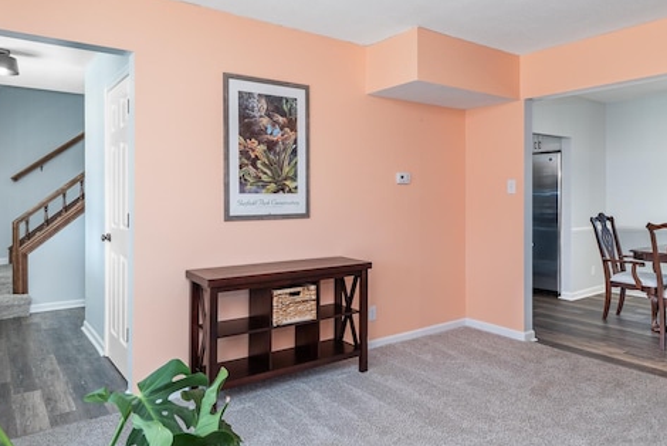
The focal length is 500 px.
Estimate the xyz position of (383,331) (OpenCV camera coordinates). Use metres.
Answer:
(0.41, 0.88, 4.09)

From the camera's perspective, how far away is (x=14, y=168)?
6709 mm

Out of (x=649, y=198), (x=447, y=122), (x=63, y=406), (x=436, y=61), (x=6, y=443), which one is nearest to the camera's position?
(x=6, y=443)

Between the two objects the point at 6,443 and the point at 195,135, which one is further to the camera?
the point at 195,135

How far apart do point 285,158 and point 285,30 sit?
0.90m

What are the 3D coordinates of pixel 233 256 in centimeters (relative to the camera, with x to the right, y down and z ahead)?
(-66, 22, 335)

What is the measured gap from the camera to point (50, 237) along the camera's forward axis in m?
5.30

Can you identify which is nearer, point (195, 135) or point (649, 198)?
point (195, 135)

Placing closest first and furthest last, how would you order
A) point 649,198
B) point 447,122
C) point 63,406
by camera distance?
point 63,406 → point 447,122 → point 649,198

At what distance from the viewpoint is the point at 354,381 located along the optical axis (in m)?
3.31

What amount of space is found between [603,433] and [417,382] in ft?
3.59

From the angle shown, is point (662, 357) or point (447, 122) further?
point (447, 122)

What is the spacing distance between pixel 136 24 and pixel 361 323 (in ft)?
7.64

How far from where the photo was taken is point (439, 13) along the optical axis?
321cm

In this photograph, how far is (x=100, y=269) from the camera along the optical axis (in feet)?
13.3

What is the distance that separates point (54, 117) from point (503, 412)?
21.6ft

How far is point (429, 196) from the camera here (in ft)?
14.3

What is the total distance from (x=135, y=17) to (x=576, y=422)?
333cm

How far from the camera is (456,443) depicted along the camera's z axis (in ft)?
8.10

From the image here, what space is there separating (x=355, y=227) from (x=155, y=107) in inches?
66.9

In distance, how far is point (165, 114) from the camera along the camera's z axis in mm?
3045

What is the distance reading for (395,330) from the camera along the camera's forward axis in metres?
4.16

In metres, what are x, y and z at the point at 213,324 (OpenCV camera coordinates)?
(-0.67, 0.57, 2.87)
